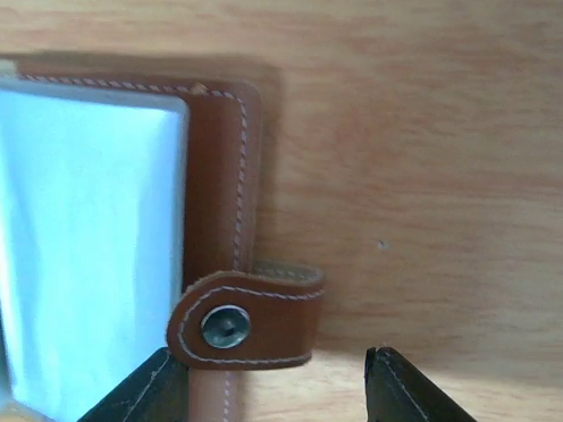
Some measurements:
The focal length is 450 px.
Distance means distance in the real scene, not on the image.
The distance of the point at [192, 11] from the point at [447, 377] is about 10.5 cm.
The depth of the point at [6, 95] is 9.7 cm.
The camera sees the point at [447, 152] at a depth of 9.7 cm.
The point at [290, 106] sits 9.9 cm from the camera.
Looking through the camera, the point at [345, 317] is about 11.0 cm away.
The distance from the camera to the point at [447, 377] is 11.1 cm.
